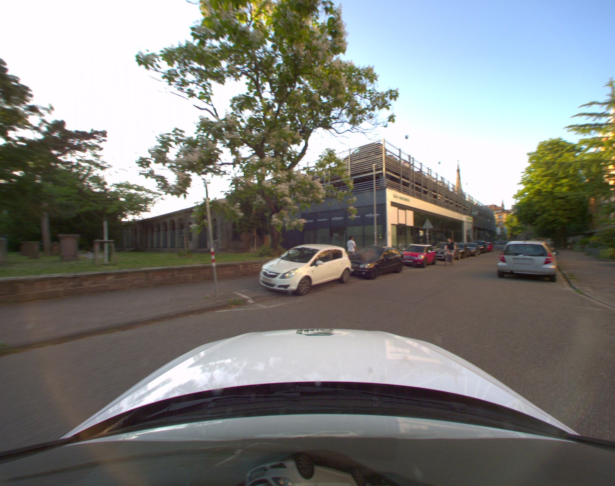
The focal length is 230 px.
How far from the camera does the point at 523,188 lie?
4170 centimetres

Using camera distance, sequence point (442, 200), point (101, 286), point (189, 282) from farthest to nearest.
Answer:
point (442, 200), point (189, 282), point (101, 286)

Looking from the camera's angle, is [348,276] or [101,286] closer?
[101,286]

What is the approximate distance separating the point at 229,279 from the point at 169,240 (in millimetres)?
30766

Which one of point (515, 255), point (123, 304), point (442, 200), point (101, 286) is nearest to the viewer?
point (123, 304)

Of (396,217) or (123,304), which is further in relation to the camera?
(396,217)

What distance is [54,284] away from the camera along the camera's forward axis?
615 centimetres

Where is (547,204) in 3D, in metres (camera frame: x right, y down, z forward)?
(33.90, -5.22, 33.03)

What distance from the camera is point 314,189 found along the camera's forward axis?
839 centimetres

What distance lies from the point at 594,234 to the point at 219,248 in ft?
112

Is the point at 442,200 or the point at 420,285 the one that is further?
the point at 442,200

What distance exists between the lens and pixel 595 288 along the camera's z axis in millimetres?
7214

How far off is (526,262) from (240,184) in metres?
11.2

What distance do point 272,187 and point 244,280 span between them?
3.84m

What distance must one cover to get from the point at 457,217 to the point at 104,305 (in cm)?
3893

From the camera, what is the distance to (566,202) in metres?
33.9

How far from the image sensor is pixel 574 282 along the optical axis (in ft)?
26.6

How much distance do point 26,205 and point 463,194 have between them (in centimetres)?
4991

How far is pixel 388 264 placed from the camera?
11.3 m

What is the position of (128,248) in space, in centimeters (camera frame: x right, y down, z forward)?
(-3812, 140, 4781)

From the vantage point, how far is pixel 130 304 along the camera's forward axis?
225 inches

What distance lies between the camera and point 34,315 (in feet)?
16.0

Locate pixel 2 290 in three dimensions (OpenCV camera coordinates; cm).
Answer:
(-751, 116, 558)
